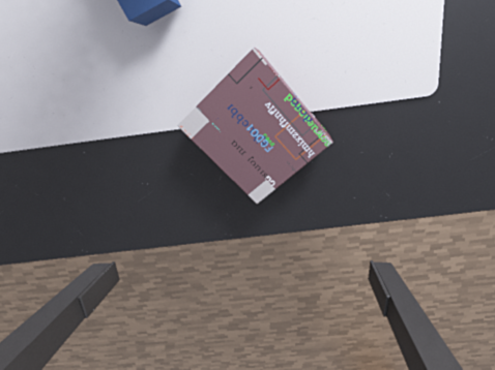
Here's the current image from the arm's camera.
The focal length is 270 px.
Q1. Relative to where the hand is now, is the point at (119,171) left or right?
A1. left

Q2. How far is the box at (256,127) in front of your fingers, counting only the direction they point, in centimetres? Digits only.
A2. 22.4

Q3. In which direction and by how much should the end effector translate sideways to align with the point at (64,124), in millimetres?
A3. 278 to the left

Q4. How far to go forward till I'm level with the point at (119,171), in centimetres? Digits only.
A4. 28.1

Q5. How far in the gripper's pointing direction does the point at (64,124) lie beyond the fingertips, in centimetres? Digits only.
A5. 27.7

